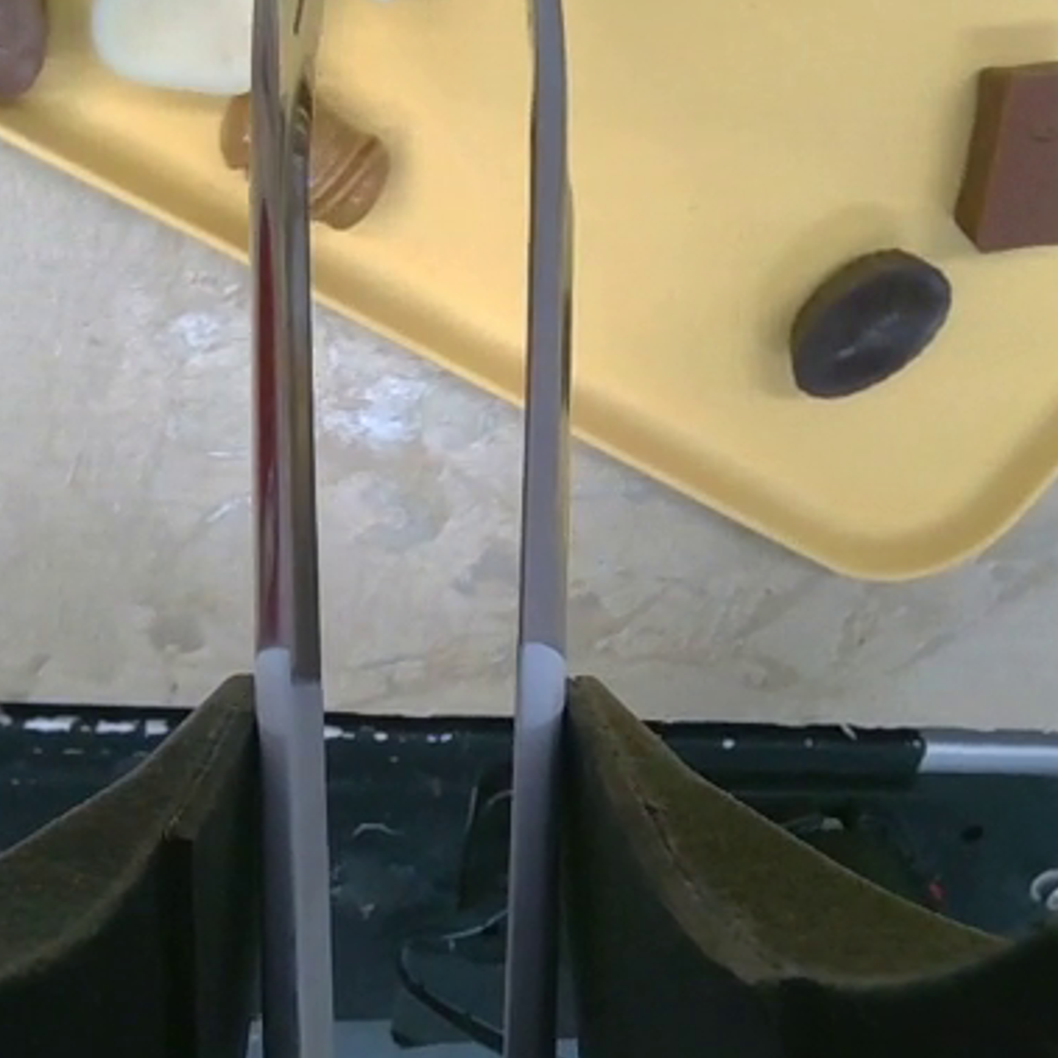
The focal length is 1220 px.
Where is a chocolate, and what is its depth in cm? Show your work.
Position in the image: (1042, 101)
Edges: (1012, 246), (1045, 62)
Size in pixels = sqrt((1045 - 1012)**2 + (246 - 62)**2) = 187 px
Actual size ~ 3.6 cm
Depth = focal length * actual size / size in pixels = 1220 * 3.6 / 187 = 23.5 cm
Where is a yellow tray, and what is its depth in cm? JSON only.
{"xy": [794, 12], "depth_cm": 23.9}
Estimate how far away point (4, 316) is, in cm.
25.6
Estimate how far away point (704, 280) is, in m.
0.27
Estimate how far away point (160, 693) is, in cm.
31.3
